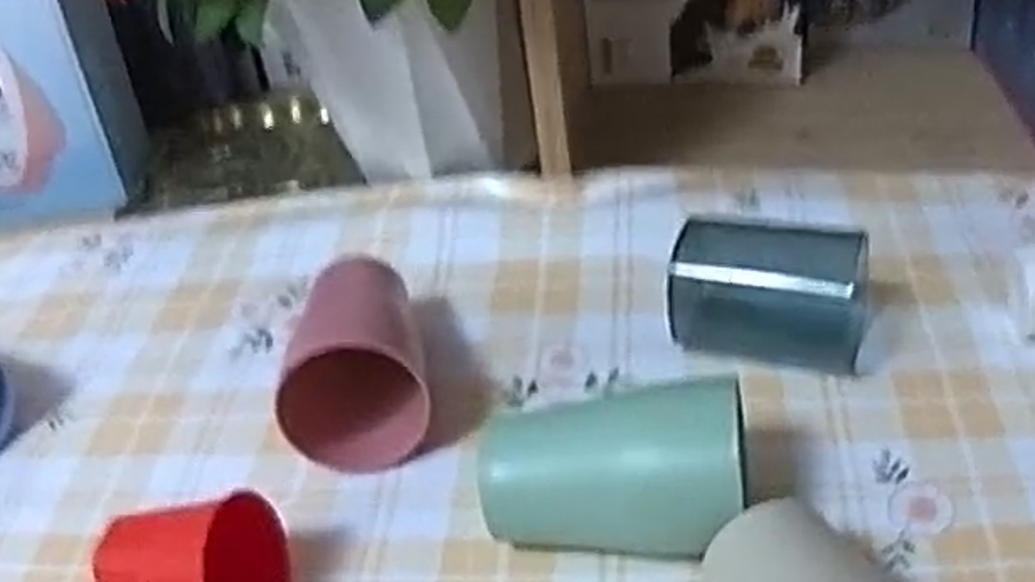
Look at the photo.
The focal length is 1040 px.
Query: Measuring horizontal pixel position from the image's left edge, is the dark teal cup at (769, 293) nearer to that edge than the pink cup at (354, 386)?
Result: No
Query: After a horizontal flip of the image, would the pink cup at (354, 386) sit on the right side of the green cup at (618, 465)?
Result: Yes
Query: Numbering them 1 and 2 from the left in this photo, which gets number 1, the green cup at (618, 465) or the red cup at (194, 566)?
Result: The red cup
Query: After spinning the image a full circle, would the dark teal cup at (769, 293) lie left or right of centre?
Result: Right
